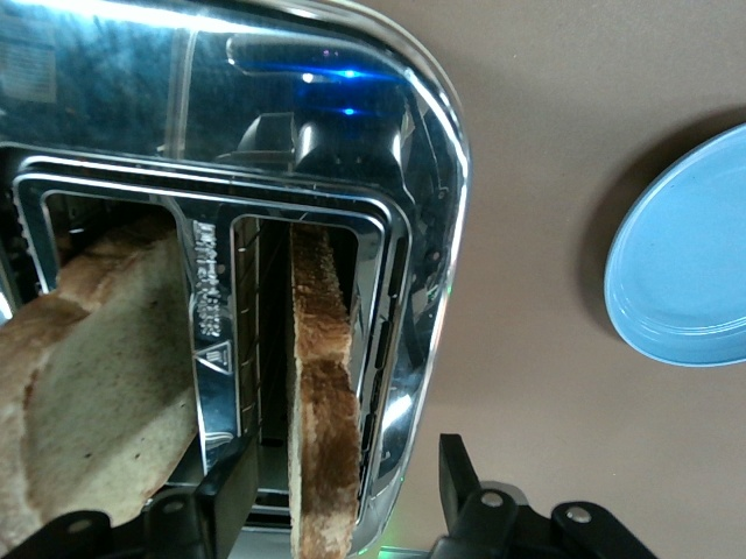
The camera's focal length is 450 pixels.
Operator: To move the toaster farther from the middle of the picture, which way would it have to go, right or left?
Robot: left
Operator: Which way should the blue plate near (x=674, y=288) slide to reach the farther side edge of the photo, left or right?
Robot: left
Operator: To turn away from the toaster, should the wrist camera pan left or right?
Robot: right
